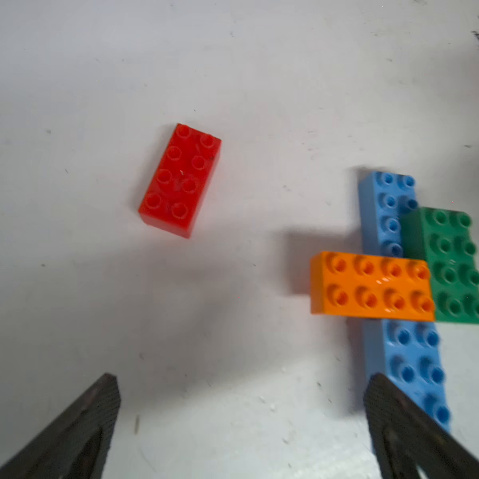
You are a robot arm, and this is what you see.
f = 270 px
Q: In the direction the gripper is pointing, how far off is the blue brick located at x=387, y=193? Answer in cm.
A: 11.2cm
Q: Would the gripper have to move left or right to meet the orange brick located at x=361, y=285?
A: Right
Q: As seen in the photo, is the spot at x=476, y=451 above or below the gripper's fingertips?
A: Below
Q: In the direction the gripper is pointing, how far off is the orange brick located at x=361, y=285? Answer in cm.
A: 5.7cm
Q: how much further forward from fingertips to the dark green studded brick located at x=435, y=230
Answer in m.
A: 0.085m
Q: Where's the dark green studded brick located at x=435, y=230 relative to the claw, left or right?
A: Right
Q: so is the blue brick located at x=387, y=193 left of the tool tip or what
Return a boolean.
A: False
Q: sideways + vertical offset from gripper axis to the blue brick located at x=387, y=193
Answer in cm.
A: 10.0cm right; 2.8cm up
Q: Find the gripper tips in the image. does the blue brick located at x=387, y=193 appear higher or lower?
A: Higher
